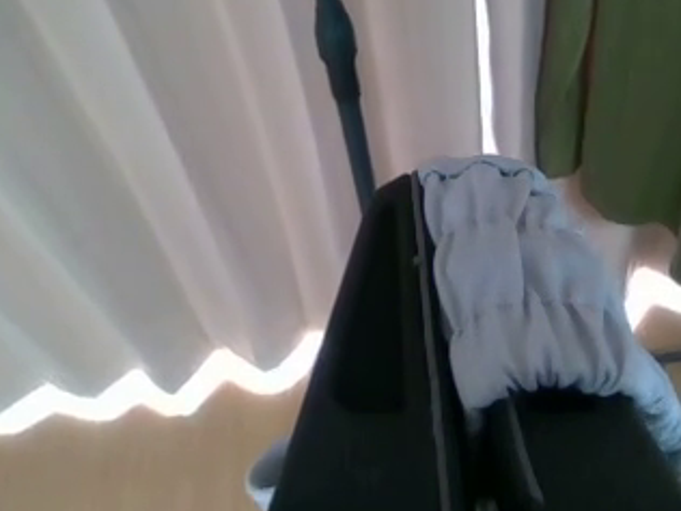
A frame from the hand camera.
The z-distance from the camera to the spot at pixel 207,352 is 135.0 cm.
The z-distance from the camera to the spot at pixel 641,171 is 82.0 cm.
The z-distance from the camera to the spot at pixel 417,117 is 91.5 cm.
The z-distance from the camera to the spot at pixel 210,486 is 126.2 cm.
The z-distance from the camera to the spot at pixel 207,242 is 103.9 cm.
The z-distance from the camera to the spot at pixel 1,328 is 118.9 cm.
